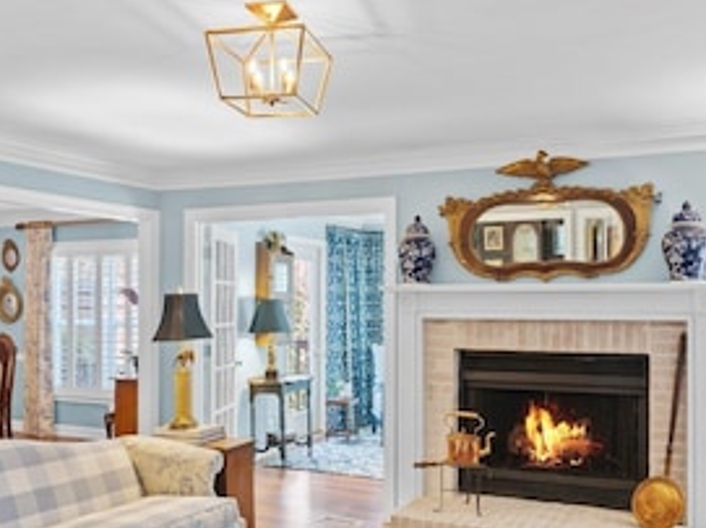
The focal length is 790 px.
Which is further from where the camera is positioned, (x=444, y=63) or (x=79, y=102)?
(x=79, y=102)

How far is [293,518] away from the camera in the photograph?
202 inches

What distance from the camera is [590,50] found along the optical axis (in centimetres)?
313

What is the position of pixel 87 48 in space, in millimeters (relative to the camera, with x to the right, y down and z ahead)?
(-1023, -821, 3098)

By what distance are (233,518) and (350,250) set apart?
17.8 ft

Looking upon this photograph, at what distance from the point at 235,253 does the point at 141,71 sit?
3014 millimetres

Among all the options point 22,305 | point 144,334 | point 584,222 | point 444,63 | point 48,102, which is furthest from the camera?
point 22,305

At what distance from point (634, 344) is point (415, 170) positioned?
1714mm

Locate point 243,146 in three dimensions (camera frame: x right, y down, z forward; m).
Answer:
(-0.67, -0.70, 4.90)

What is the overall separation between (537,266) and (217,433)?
210 centimetres

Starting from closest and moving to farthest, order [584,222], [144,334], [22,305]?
[584,222]
[144,334]
[22,305]

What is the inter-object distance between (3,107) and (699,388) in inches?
152

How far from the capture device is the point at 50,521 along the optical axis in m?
3.35

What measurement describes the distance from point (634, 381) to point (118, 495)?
2900 mm

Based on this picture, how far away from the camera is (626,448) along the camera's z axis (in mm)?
4579

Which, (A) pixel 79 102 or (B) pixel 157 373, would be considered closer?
(A) pixel 79 102

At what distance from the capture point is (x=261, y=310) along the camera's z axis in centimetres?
670

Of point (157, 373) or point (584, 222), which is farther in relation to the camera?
point (157, 373)

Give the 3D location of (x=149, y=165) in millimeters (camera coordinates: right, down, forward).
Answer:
(-1413, -671, 5539)

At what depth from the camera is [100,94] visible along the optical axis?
148 inches

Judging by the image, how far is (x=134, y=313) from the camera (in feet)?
26.7

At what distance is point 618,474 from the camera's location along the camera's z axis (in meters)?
4.59

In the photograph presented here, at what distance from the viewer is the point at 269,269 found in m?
7.52
